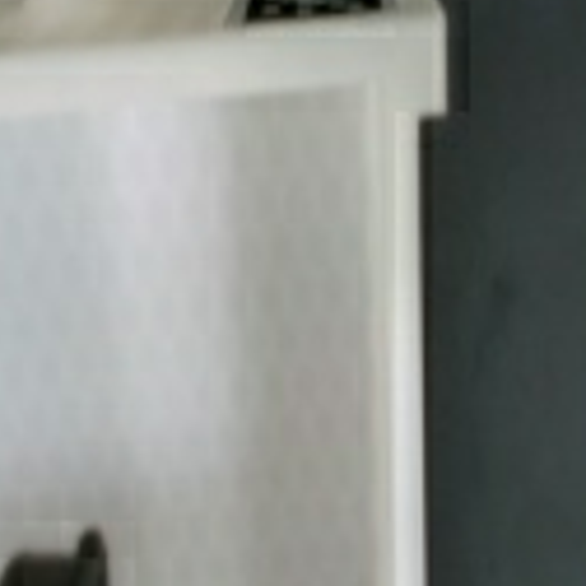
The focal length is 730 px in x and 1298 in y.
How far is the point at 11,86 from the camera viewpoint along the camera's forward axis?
0.320ft

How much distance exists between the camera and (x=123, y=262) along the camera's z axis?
147 millimetres

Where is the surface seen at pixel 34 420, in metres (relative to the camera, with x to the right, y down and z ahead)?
(-0.051, 0.014, 0.154)

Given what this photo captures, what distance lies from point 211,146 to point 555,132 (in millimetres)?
67

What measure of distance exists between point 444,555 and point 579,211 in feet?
0.168

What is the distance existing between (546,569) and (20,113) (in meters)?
0.120

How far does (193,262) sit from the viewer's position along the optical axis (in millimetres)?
147

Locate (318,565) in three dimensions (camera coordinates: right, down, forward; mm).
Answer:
(6, 33, 159)

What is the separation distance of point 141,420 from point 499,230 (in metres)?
0.076

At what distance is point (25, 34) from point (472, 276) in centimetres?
8.6

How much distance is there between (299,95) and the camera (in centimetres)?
13.9

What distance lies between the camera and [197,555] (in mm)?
160

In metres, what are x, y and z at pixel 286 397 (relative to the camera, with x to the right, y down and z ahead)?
(-0.001, 0.012, 0.152)

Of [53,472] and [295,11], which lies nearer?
[295,11]

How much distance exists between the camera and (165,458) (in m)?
0.155

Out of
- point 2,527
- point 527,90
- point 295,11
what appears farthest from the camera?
point 2,527

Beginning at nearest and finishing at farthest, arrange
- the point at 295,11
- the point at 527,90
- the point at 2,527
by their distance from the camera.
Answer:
the point at 295,11, the point at 527,90, the point at 2,527

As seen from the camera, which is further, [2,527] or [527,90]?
[2,527]

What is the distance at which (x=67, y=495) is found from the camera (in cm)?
15.7

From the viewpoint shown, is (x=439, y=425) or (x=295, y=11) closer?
(x=295, y=11)

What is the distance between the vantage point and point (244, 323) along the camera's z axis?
0.149 meters

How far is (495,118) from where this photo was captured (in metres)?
0.140

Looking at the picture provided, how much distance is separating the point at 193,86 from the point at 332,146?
48 mm
